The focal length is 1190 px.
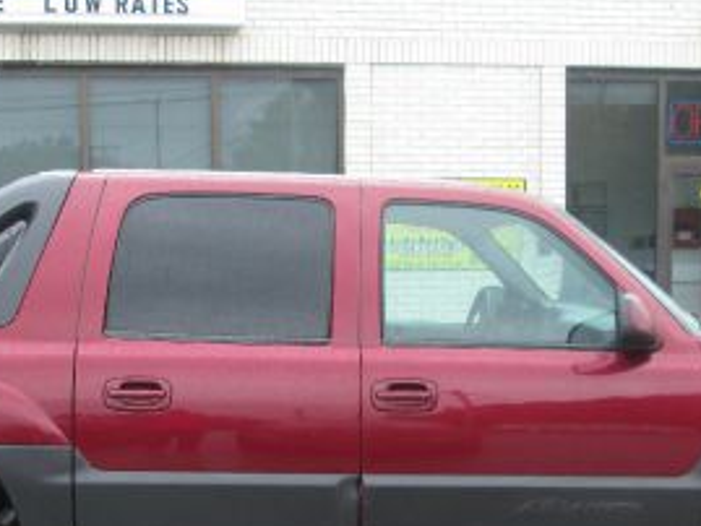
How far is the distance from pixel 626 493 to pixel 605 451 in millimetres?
158

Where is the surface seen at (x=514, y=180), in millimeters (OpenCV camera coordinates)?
(1391, -686, 10271)

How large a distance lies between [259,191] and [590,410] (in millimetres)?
1334

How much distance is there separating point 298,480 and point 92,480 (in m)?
0.66

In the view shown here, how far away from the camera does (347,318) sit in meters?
3.93

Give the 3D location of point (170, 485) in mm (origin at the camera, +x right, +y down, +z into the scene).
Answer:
(-576, 715, 3739)

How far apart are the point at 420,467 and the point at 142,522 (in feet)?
3.02

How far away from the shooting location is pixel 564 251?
4168 mm

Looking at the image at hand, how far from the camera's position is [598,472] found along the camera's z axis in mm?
3923

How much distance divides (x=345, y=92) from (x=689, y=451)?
6.59m

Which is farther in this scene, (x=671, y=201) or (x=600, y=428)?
(x=671, y=201)

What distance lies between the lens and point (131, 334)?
3829mm

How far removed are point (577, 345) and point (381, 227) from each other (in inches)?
30.2

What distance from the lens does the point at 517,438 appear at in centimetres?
388

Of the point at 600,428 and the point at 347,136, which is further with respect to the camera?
the point at 347,136

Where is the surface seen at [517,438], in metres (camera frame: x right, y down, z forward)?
(0.54, 0.58, 3.88)

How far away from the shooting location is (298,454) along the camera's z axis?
12.4 ft

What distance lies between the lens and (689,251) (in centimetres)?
1067

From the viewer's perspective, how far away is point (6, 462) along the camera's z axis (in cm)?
369

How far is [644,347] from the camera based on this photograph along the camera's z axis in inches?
156
